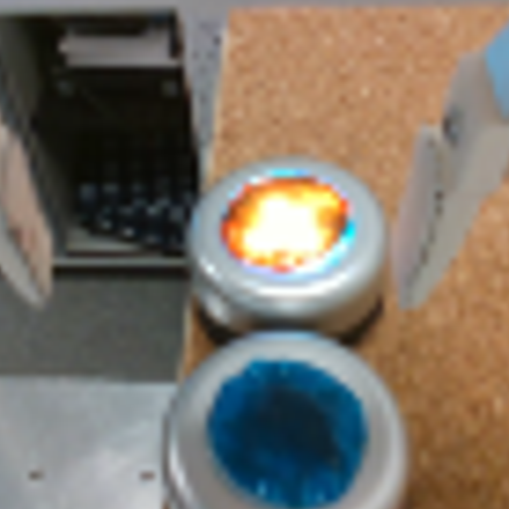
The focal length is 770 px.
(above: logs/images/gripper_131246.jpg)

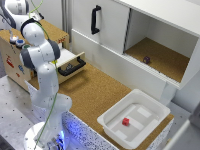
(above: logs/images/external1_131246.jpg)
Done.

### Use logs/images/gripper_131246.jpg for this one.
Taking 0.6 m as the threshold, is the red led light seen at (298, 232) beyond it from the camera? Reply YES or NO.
NO

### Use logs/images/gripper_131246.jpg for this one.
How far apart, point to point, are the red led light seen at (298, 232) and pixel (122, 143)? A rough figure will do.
1.7 m

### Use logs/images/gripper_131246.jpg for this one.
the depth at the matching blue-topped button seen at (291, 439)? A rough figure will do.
0.2 m

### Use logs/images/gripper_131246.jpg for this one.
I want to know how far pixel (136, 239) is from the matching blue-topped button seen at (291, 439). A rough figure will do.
1.5 m

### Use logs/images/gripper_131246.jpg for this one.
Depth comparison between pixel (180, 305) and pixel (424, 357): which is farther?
pixel (180, 305)

